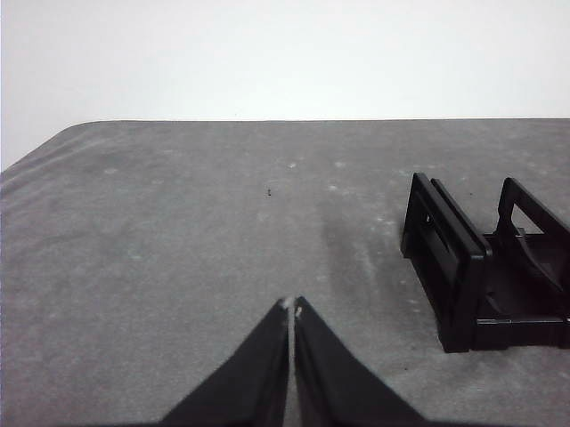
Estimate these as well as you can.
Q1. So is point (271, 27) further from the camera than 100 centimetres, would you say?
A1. Nope

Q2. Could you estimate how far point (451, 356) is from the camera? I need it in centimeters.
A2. 26.9

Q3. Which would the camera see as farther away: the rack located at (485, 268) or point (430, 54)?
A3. point (430, 54)

